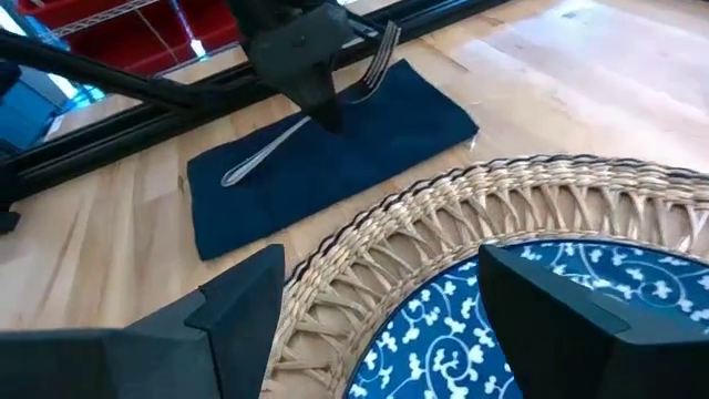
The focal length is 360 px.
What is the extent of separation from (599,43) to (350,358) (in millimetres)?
363

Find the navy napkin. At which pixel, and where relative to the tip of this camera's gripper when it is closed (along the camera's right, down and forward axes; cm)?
(331, 166), offset (-3.0, -4.6, 18.9)

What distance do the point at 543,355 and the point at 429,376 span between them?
106mm

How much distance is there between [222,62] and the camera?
0.482 metres

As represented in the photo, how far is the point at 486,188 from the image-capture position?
0.246 meters

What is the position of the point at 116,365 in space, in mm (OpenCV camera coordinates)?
(-26, 18, 39)

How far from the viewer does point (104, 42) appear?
1.630 metres

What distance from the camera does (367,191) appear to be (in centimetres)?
27.2

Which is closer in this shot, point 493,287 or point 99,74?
point 493,287

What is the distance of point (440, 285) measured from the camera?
0.197 metres

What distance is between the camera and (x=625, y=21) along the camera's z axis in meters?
0.353

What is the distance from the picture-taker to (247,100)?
398mm

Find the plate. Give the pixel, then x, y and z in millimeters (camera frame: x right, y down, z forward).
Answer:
(456, 333), at (51, 66, 178)

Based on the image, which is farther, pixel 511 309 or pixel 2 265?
pixel 2 265

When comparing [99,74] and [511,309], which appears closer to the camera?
[511,309]

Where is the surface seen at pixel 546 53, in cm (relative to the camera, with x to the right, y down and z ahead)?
(18.6, -14.2, 34.4)

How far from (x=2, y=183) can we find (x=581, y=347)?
1.636 feet

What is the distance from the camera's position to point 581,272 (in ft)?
0.617

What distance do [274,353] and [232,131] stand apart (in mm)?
249
